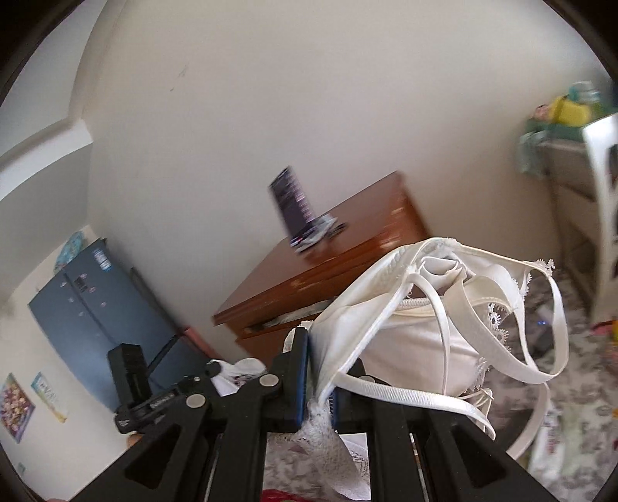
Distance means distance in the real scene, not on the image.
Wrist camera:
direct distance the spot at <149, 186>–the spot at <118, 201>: 403 millimeters
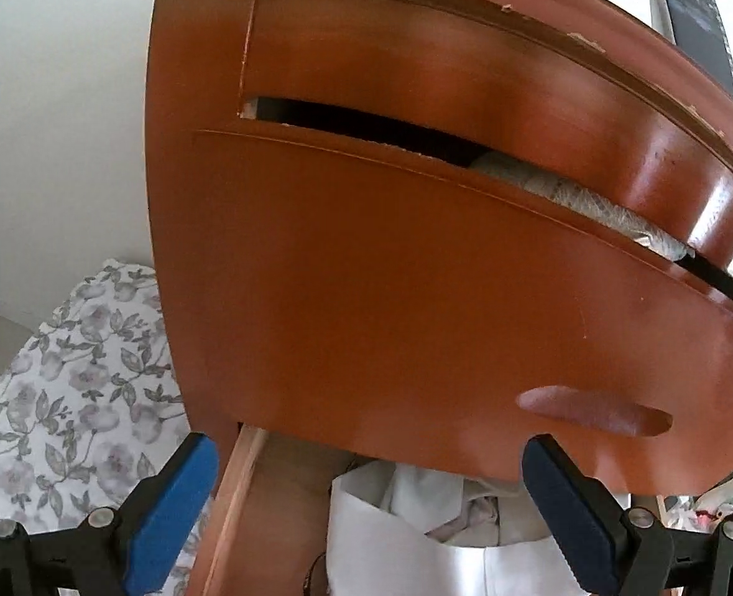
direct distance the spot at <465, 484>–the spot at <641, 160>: 234 millimeters
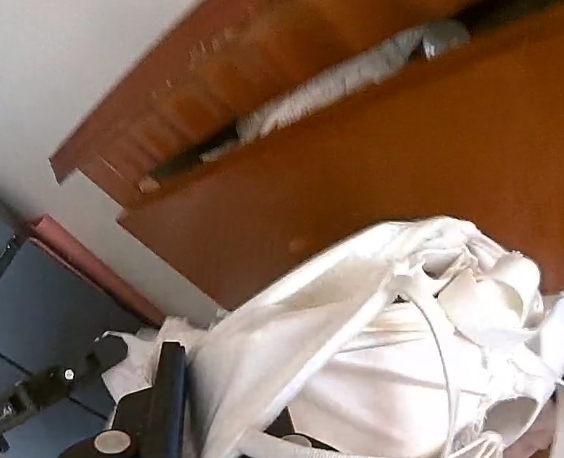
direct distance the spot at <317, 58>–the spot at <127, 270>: 1381 millimeters
